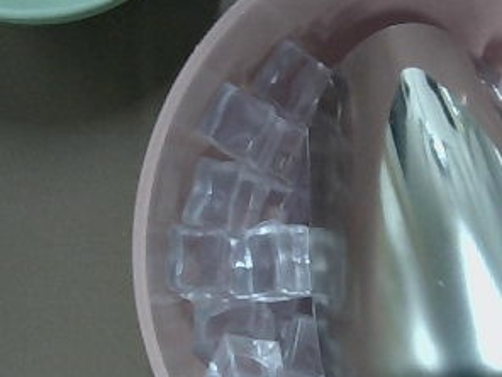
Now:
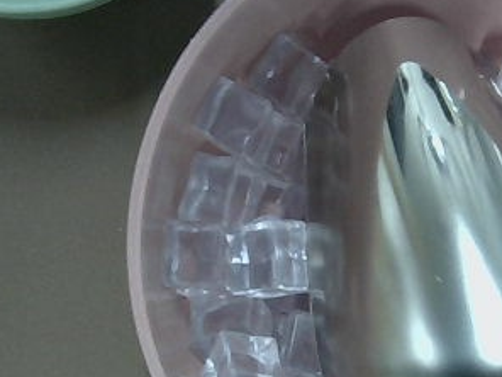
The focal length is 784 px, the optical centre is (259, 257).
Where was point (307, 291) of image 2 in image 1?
[310, 295]
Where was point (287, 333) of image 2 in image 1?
[290, 337]
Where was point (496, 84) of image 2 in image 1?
[497, 89]
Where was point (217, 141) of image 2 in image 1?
[221, 146]
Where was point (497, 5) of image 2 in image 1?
[499, 12]
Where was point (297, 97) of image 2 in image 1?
[300, 102]
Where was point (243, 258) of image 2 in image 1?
[246, 263]
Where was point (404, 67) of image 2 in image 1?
[407, 72]
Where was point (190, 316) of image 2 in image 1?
[194, 320]
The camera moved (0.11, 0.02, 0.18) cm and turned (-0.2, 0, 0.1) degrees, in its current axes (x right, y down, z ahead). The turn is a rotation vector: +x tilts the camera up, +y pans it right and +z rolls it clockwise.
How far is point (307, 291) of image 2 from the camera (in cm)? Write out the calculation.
Match in image 1: (310, 295)
Lens distortion: small
Corrected for the turn = (310, 295) rotated by (0.2, 0, -0.1) degrees = (310, 292)
Shift in x = 310 - 307 = 3 px, too small to triangulate
Estimated depth ~ 25.9 cm
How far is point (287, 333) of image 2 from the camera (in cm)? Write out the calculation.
Match in image 1: (290, 337)
Lens distortion: small
Corrected for the turn = (290, 337) rotated by (0.2, 0, -0.1) degrees = (290, 334)
Shift in x = 290 - 287 = 3 px, too small to triangulate
Estimated depth ~ 25.9 cm
